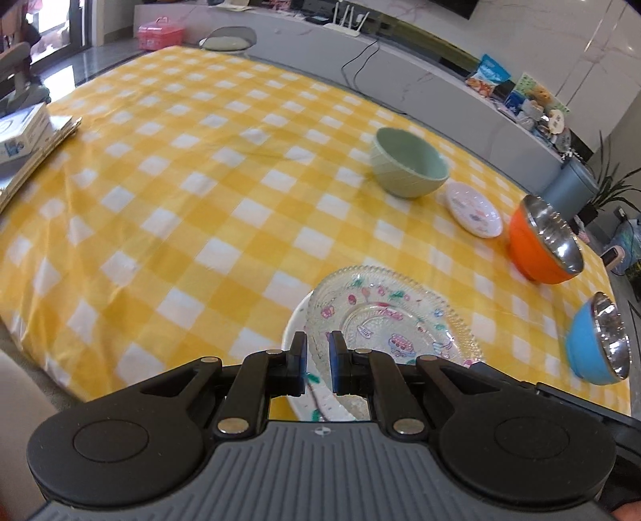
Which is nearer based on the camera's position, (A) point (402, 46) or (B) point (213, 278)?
(B) point (213, 278)

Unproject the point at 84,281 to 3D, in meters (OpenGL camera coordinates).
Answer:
(-0.192, -0.011, -0.187)

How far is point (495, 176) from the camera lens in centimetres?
48.8

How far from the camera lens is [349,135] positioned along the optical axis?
400 millimetres

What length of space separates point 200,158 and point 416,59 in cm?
163.5

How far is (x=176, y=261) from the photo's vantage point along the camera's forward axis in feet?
0.737

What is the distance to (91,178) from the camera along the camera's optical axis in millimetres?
242

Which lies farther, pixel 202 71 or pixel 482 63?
pixel 482 63

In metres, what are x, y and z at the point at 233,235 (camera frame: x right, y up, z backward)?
(-0.077, 0.029, -0.254)

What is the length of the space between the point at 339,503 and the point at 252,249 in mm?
228

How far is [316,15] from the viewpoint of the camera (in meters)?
1.361

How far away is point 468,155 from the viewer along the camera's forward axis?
0.498 meters

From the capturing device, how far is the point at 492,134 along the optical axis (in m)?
1.383

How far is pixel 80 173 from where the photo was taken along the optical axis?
0.790 ft

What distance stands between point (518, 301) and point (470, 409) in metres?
0.329

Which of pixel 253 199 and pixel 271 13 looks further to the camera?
pixel 271 13

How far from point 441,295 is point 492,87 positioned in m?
1.759

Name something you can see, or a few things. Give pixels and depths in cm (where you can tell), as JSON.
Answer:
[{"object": "green bowl", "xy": [408, 168]}, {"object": "small white plate", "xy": [474, 211], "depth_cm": 38.0}, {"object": "yellow checked cloth", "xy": [180, 209], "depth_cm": 25.3}, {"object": "orange steel-lined bowl", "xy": [545, 244], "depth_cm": 28.0}, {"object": "blue steel-lined bowl", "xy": [599, 342]}, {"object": "clear glass plate", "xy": [384, 316]}]
